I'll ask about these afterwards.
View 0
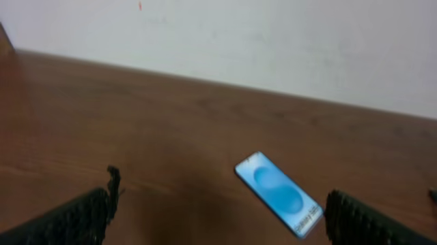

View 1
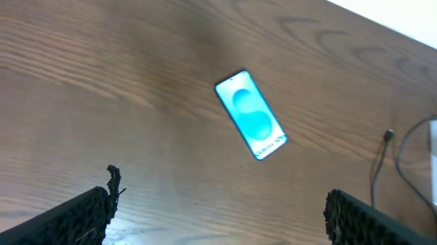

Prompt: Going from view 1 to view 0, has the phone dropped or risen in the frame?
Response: Dropped.

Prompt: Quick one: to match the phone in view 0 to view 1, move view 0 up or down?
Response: Up.

